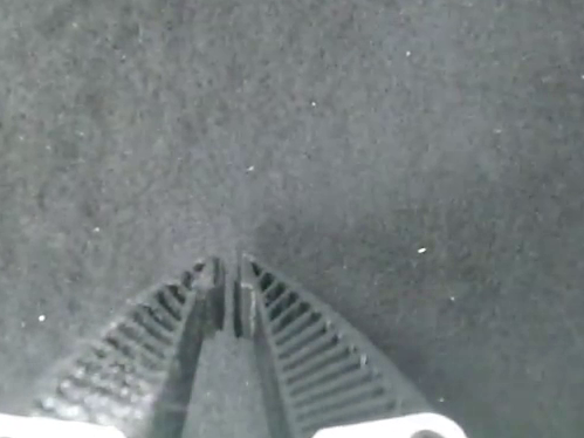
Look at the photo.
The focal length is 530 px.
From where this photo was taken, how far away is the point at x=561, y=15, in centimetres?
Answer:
approx. 13.9 cm
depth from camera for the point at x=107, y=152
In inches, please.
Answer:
approx. 5.7 in
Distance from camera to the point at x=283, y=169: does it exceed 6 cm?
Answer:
yep
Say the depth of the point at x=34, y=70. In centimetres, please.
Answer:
approx. 14.3 cm
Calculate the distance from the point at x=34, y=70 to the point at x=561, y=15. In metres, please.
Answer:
approx. 0.142 m
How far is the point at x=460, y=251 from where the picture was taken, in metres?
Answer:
approx. 0.142 m
